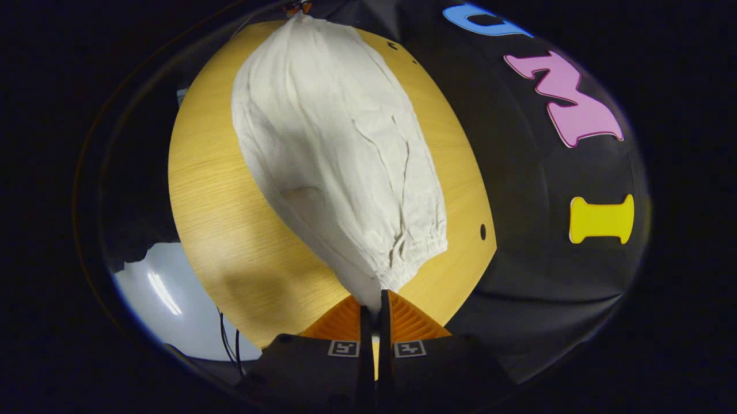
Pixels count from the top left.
What distance is the surface at (256, 169) from the camera at?

In camera coordinates, the surface at (256, 169) has a depth of 165 millimetres.

Give me the depth of the surface at (387, 234).

The depth at the surface at (387, 234) is 244 millimetres.

depth from camera for the surface at (311, 165)

Judging by eye, the surface at (311, 165) is 192 millimetres from the camera.

How far from the camera would you say the surface at (484, 127) is?

The surface at (484, 127) is at a depth of 504 millimetres.

Need depth of the surface at (345, 168) from the camera.

In this image, the depth of the surface at (345, 168) is roughly 218 millimetres.

Could you work out the distance between the surface at (387, 242) and the surface at (311, 165)?

The Euclidean distance from the surface at (387, 242) to the surface at (311, 165) measures 145 millimetres.

